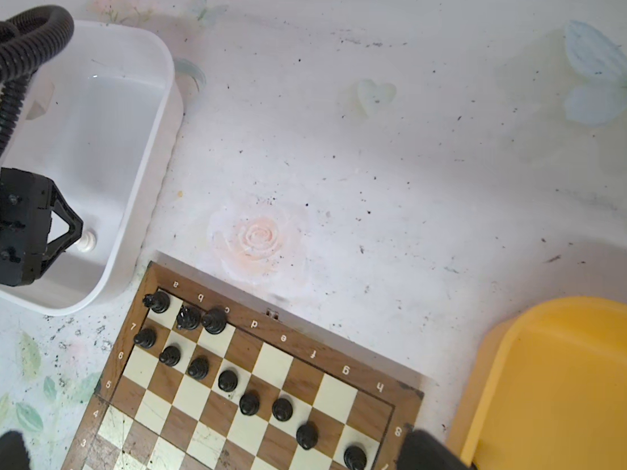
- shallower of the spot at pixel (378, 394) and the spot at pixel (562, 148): The spot at pixel (378, 394)
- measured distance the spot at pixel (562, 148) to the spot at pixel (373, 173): 0.14 m
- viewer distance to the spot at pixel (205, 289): 0.32 m
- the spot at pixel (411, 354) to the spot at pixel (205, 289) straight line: 0.17 m
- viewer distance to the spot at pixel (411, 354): 0.33 m
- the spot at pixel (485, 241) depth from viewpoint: 0.34 m
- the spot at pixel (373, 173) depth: 0.35 m
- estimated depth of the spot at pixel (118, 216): 0.34 m
